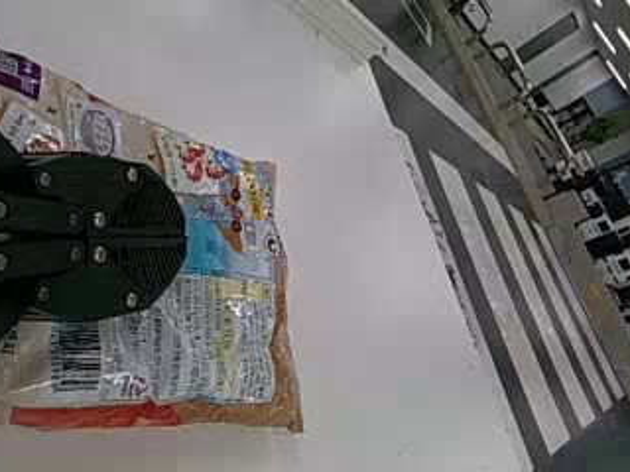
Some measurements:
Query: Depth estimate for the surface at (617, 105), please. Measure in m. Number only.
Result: 11.79
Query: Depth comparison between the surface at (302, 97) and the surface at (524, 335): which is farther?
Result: surface at (524, 335)
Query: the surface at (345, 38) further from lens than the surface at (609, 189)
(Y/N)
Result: N
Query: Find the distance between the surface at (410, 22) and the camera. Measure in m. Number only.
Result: 5.29
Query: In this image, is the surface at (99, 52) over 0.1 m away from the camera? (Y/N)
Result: Y
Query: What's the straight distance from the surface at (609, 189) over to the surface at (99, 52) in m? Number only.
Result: 10.33
